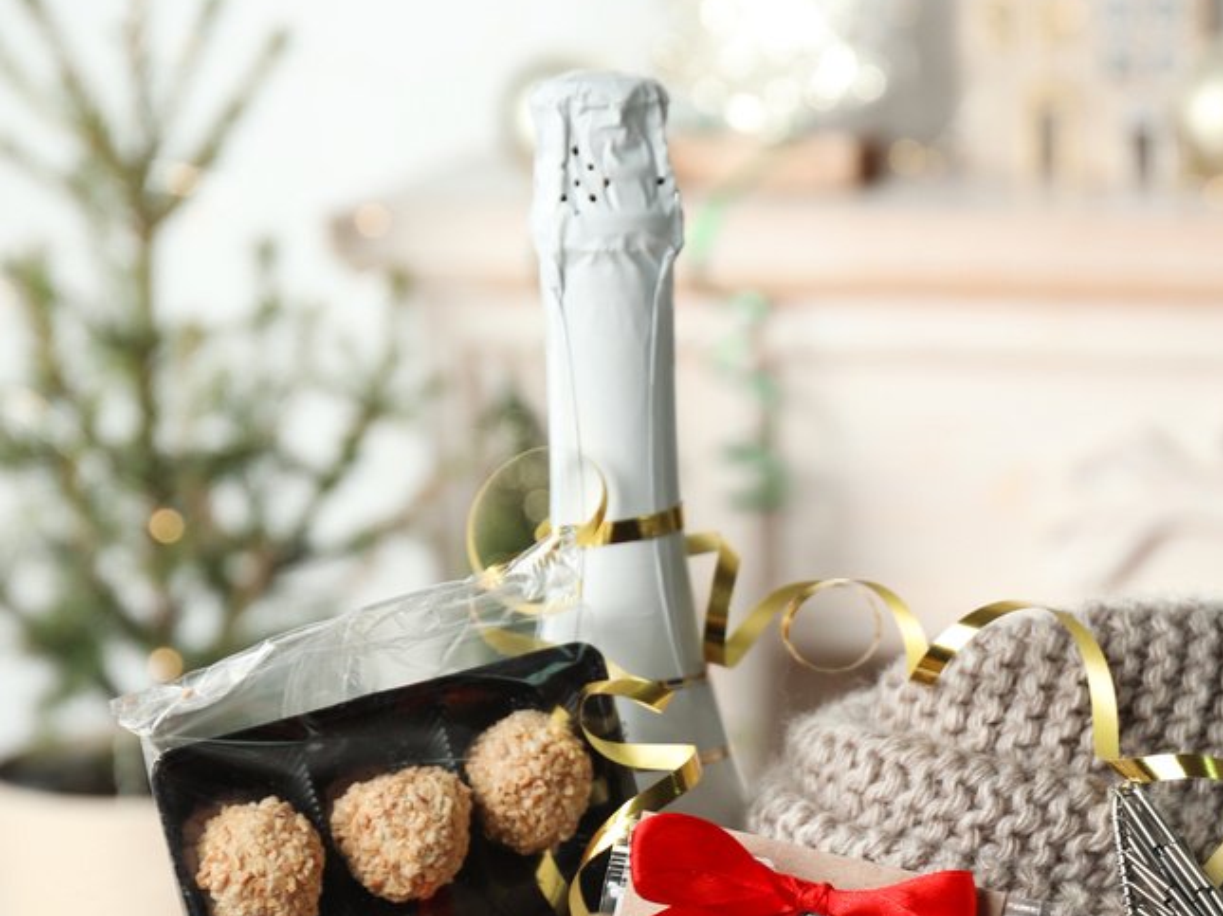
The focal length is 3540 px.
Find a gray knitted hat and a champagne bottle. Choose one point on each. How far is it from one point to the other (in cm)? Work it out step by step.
Gray knitted hat: at (1053, 801), depth ≈ 87.8 cm
Champagne bottle: at (622, 395), depth ≈ 94.2 cm
Offset across the image ≈ 15.5 cm
Depth offset = 94.2 - 87.8 = 6.4 cm
Total distance = sqrt(offset across the image^2 + depth offset^2) = sqrt(15.5^2 + 6.4^2) = 16.8 cm
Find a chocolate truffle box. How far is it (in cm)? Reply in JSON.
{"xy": [378, 909], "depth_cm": 88.7}
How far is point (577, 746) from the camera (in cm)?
89.8
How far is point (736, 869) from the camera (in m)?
0.815
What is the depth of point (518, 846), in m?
0.896
